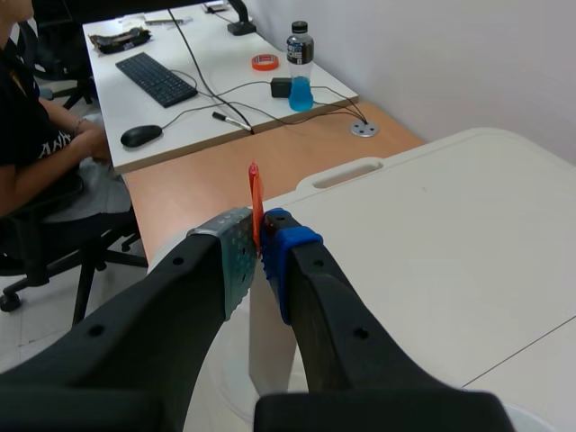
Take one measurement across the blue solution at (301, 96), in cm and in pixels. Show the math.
Physical size: about 8.7 cm
Edges: (301, 76), (301, 111)
Apparent size = 111 - 76 = 35 px
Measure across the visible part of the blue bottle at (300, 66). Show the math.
Physical size: about 21.9 cm
Edges: (300, 21), (300, 111)
Apparent size = 111 - 21 = 90 px
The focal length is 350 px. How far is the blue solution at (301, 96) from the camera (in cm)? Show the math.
Depth = focal length * physical size / apparent size = 350 * 8.7 / 35 = 87.0 cm
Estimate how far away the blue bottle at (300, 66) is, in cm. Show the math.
Depth = focal length * physical size / apparent size = 350 * 21.9 / 90 = 85.2 cm
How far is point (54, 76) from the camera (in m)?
2.034
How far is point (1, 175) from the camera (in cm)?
76.7
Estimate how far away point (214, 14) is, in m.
1.518
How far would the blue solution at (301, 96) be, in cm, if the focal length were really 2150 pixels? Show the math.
Depth = focal length * physical size / apparent size = 2150 * 8.7 / 35 = 534.4 cm
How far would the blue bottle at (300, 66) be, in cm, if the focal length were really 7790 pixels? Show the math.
Depth = focal length * physical size / apparent size = 7790 * 21.9 / 90 = 1895.6 cm
